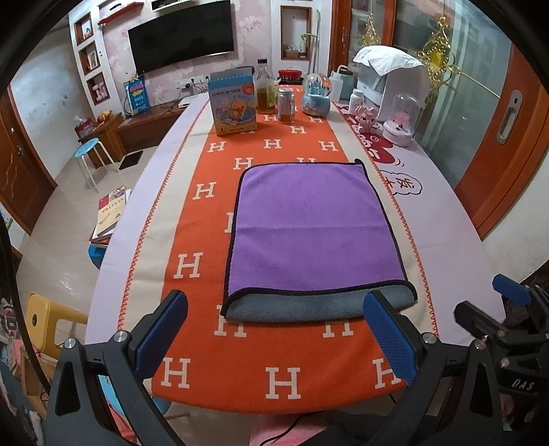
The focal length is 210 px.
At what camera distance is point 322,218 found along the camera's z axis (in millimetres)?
378

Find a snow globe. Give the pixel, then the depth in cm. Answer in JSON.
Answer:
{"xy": [316, 96], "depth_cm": 58.6}

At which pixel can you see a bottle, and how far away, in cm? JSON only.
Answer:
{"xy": [266, 92], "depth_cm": 58.6}

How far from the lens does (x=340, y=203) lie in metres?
0.40

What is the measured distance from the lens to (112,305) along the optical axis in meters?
0.28

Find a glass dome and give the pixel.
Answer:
(399, 118)

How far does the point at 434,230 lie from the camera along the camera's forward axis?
1.198 feet

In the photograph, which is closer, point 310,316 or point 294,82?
point 310,316

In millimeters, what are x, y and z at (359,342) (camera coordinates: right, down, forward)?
(123, 157, 254)

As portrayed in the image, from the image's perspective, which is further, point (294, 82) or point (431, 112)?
point (294, 82)

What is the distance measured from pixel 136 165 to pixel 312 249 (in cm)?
222.4

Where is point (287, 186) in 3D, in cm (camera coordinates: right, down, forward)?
(2.8, -9.4, 42.5)

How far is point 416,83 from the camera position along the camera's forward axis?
0.46 m

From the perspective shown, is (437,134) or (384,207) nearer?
(384,207)

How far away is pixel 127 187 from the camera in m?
1.61

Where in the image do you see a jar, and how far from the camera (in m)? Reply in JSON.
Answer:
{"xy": [285, 104], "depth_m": 0.550}

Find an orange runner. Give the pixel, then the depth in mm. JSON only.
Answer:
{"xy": [213, 343], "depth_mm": 259}

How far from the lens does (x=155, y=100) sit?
1.84 metres

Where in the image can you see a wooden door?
(507,144)

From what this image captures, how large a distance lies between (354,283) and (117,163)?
263.1 centimetres

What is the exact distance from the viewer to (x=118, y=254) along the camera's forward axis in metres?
0.34

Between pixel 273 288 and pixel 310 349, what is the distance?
4.16 inches
